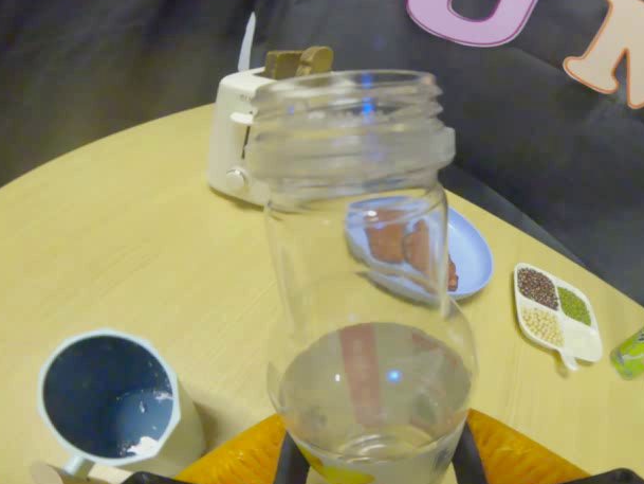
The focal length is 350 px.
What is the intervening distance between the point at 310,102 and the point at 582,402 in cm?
43.5

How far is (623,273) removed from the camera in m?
0.560

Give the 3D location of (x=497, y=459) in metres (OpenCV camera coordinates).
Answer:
(0.054, 0.081, 0.080)

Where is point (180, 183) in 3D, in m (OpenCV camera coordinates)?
(-0.200, -0.095, 0.450)

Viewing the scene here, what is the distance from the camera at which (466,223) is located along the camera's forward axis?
1.495ft

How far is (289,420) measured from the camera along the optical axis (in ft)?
0.290

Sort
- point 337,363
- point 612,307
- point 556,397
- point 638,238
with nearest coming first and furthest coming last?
point 337,363 < point 556,397 < point 612,307 < point 638,238

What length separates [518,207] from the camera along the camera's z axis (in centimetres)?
65.6

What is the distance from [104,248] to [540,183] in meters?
0.751

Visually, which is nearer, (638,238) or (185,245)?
(185,245)

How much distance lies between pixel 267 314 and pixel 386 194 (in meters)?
0.269

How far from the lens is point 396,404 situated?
7.8cm

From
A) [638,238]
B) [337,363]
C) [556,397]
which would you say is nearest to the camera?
[337,363]

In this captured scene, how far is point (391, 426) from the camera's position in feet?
0.254

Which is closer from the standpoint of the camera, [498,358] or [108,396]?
[108,396]

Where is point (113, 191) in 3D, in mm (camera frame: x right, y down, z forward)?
(-291, -87, 411)

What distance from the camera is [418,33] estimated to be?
22.39 inches

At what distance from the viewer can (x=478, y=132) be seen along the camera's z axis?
0.624 meters

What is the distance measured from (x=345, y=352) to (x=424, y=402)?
0.027 m

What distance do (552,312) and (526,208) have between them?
1.200 ft

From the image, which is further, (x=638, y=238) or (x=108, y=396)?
(x=638, y=238)

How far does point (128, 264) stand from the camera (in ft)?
1.061

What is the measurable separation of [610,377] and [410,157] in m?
0.486
